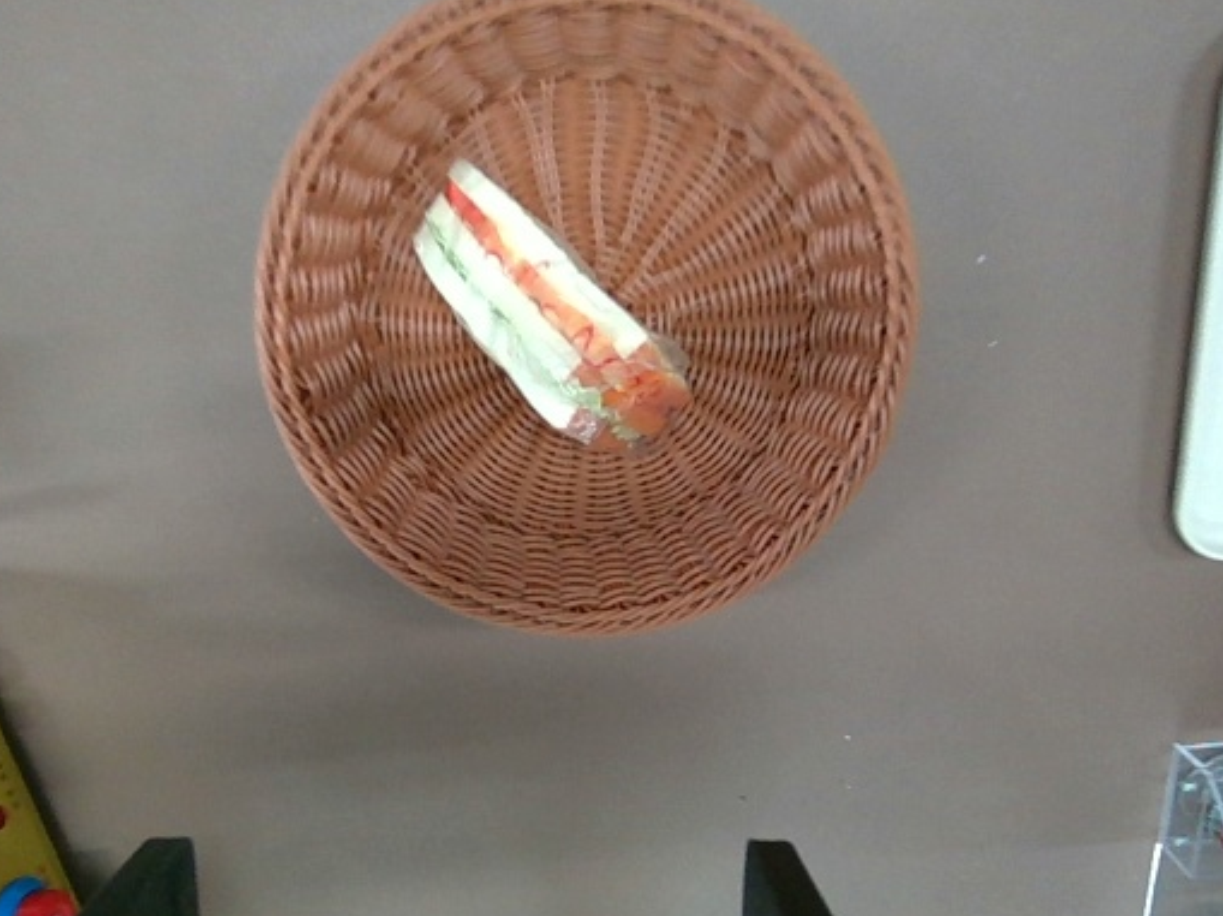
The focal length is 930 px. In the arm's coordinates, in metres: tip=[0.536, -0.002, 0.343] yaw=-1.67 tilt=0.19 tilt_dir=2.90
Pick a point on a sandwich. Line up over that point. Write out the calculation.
Sandwich: at (546, 306)
Where the gripper would land: (535, 433)
Gap right in the image ≈ 0.008 m
Gap up in the image ≈ 0.070 m
Image right, in the arm's axes = (cos(yaw), sin(yaw)) = (cos(-1.67), sin(-1.67)) = (-0.099, -0.995)
Image up, in the arm's axes = (-sin(yaw), cos(yaw)) = (0.995, -0.099)
Move = gap right * image right + gap up * image up = 0.008 * (-0.099, -0.995) + 0.070 * (0.995, -0.099) = (0.069, -0.015) m
New position = tip + move = (0.536, -0.002) + (0.069, -0.015) = (0.605, -0.017) m
Distance to move = sqrt(0.069^2 + (-0.015)^2) = 0.071 m
Lined up before the move (within 0.02 m)? 0.071 >= 0.02, so no
